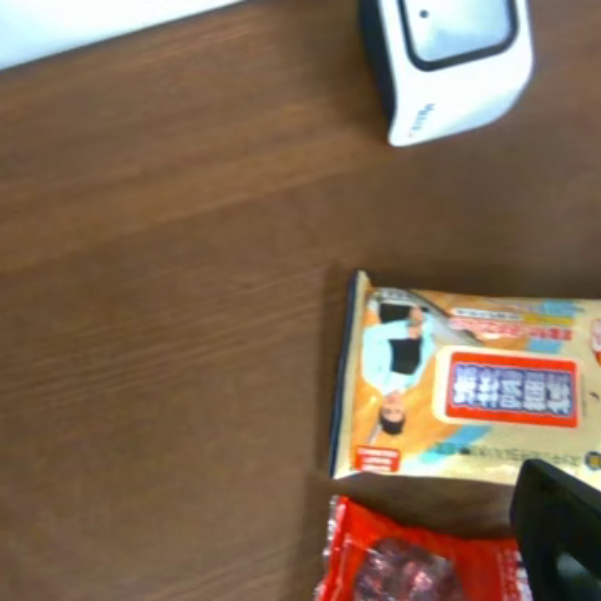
**Taking the yellow packet as reference, does the red bag at 394,561 lie to the right or left of it in the picture?**
left

**Image question: is the red bag at 394,561 up or down from the yellow packet?**
down

